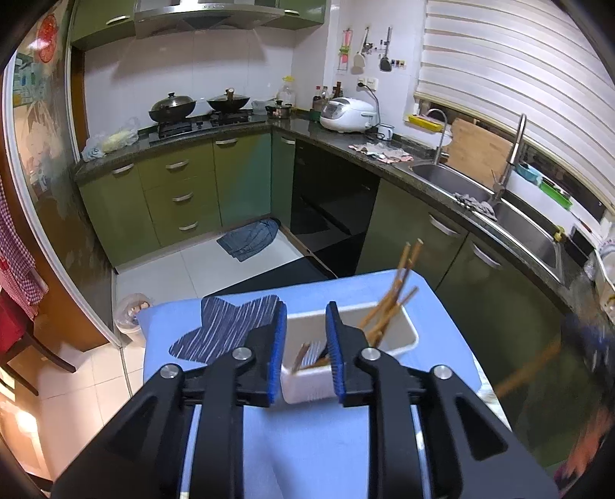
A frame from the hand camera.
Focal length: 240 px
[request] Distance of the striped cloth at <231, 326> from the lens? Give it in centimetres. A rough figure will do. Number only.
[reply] 38
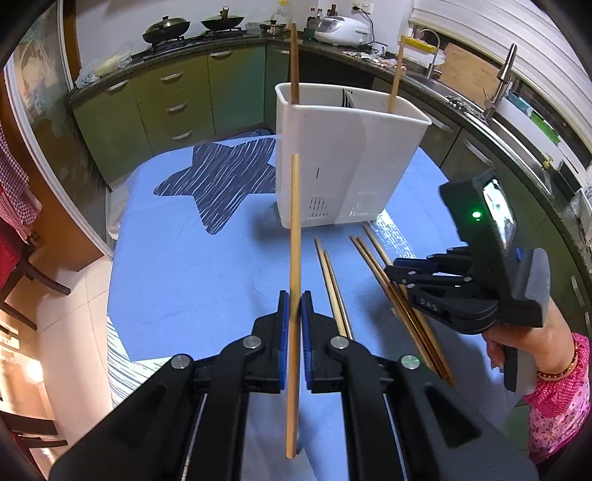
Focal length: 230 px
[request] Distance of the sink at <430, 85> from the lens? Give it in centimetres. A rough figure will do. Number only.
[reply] 65
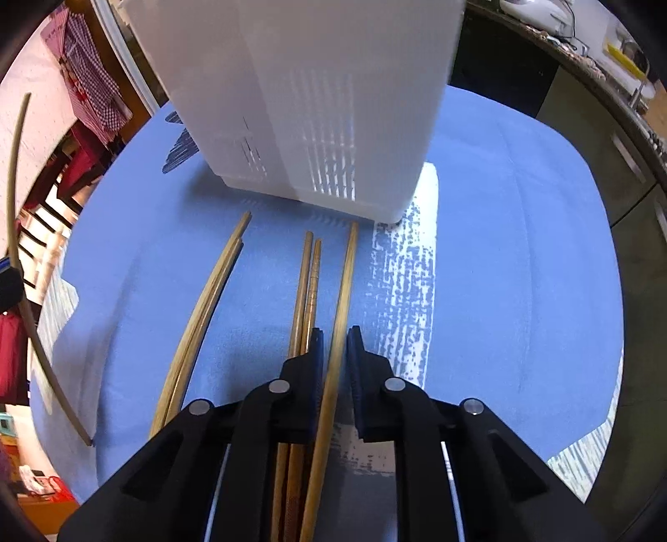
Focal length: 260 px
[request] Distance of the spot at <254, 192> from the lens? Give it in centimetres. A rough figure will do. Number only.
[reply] 17
